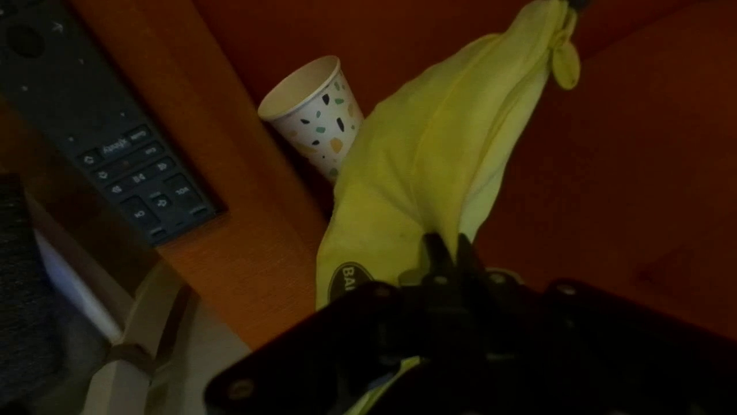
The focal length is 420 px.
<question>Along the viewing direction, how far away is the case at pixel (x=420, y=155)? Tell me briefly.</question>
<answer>Estimated at 16.1 cm.</answer>
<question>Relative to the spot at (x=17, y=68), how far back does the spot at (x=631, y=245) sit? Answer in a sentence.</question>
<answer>That's about 13.3 cm.</answer>
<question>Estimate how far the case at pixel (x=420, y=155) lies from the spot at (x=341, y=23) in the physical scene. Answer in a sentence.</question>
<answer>They're about 30.5 cm apart.</answer>
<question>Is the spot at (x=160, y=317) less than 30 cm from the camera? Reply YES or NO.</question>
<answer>NO</answer>
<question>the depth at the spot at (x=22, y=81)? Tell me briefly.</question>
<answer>Depth: 17.5 cm.</answer>
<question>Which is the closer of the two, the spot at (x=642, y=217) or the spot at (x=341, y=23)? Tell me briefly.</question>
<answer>Closer: the spot at (x=642, y=217)</answer>
